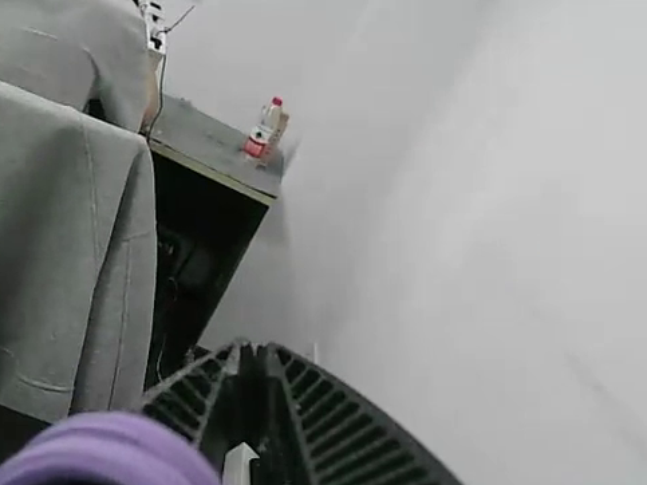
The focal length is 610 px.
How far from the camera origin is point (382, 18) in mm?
1759

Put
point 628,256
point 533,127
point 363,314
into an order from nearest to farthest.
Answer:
point 628,256
point 533,127
point 363,314

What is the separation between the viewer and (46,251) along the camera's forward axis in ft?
2.29

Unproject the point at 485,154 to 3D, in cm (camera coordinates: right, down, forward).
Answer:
(32.0, -17.4, 121.7)

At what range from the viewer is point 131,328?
2.513 feet

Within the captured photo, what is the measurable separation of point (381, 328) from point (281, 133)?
727 mm

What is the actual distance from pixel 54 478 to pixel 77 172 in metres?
0.64

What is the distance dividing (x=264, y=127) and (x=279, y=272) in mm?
436

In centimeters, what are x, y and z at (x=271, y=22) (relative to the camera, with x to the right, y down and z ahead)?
(-15.4, -64.8, 178.6)

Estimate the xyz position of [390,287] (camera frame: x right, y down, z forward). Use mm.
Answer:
(153, 103, 1385)

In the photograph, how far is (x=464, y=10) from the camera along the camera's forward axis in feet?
5.18

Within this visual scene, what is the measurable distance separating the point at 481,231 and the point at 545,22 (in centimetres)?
43.6

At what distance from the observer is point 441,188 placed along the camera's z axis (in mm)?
1341

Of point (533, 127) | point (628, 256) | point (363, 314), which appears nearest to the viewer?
point (628, 256)

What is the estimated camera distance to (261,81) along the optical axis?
183.2cm

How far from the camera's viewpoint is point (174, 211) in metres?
1.80

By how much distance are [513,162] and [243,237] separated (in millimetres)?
939

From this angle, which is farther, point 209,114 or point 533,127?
point 209,114

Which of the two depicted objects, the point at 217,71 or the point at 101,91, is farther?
the point at 217,71

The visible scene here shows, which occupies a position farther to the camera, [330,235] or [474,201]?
[330,235]

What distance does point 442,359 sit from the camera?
105.4 cm

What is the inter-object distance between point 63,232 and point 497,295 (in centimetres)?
65.7

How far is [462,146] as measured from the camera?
1.33 metres
